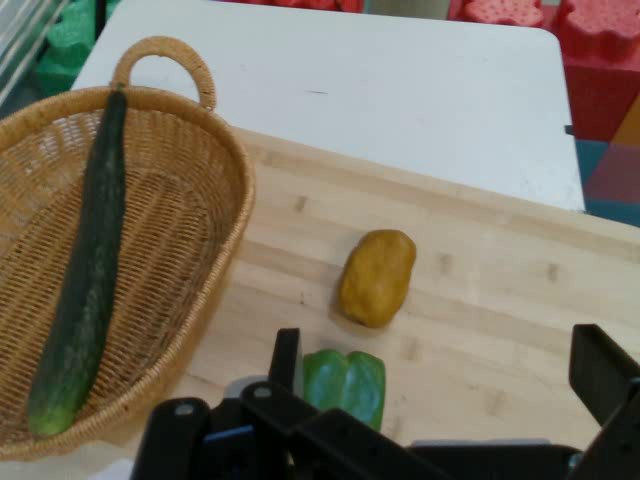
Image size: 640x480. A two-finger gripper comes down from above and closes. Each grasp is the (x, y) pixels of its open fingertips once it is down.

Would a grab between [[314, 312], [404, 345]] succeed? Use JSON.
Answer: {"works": false, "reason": "slips"}

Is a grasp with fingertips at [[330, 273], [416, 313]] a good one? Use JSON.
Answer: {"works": true}

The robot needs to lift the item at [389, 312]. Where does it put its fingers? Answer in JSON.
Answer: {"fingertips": [[336, 270], [419, 296]]}

